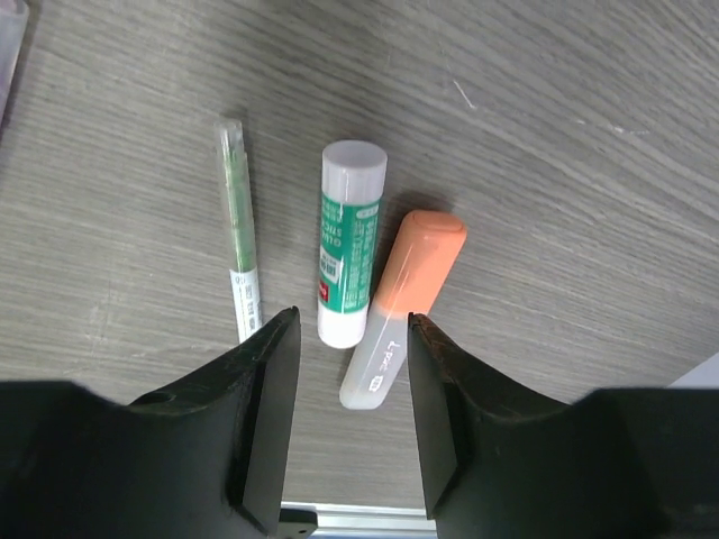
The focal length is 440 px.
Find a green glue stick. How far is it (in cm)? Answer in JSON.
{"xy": [347, 241], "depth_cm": 14.2}
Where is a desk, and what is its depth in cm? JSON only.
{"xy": [540, 135], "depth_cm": 14.8}
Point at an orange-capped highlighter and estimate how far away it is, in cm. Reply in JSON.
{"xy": [406, 297], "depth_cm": 16.7}
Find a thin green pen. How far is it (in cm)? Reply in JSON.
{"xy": [237, 224], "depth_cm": 14.4}
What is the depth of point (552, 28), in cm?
12.6
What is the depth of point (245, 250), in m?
0.152
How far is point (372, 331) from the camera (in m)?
0.183
